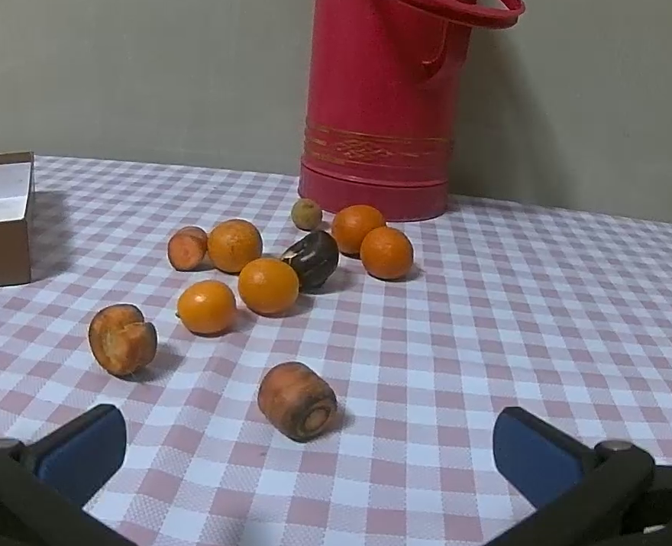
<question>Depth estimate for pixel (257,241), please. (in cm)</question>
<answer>That's 38.8 centimetres.</answer>
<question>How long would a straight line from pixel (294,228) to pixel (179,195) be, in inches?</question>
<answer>I'd say 5.5 inches.</answer>
